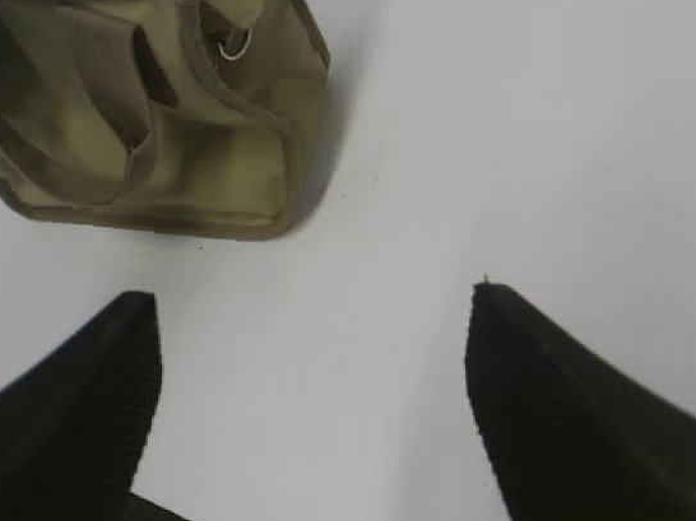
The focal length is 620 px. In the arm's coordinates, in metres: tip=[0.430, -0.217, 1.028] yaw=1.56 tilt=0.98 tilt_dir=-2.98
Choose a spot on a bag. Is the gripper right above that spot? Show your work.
Bag: at (126, 75)
Where the gripper would land: (428, 492)
Gap right in the picture ≈ -0.122 m
Gap up in the picture ≈ 0.189 m
Picture right, in the arm's axes = (cos(yaw), sin(yaw)) = (cos(1.56), sin(1.56)) = (0.011, 1.000)
Picture up, in the arm's axes = (-sin(yaw), cos(yaw)) = (-1.000, 0.011)
Move = gap right × picture right + gap up × picture up = -0.122 × (0.011, 1.000) + 0.189 × (-1.000, 0.011) = (-0.190, -0.120) m
Goal = tip + move = (0.430, -0.217) + (-0.190, -0.120) = (0.240, -0.337) m
Distance to move = √((-0.190)² + (-0.120)²) = 0.225 m
Lined up (within 0.02 m)? 0.225 ≥ 0.02, so no
